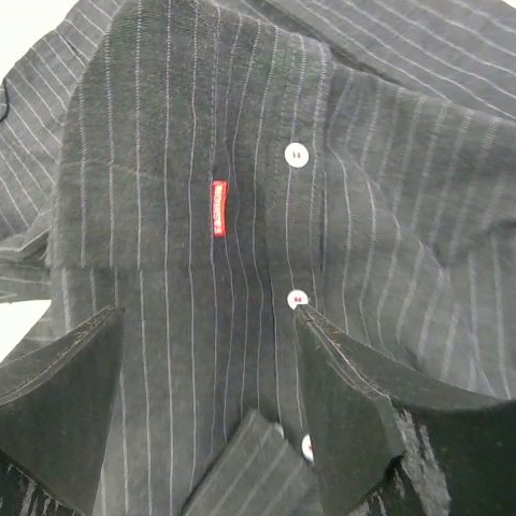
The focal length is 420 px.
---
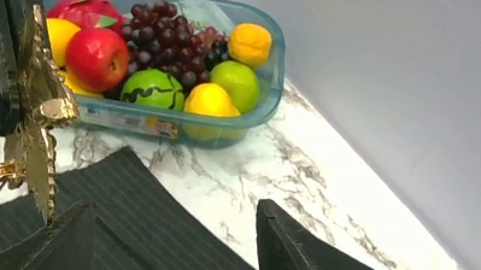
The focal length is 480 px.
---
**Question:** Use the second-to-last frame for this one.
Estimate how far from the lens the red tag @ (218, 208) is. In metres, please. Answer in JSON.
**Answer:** {"result_m": 0.20}

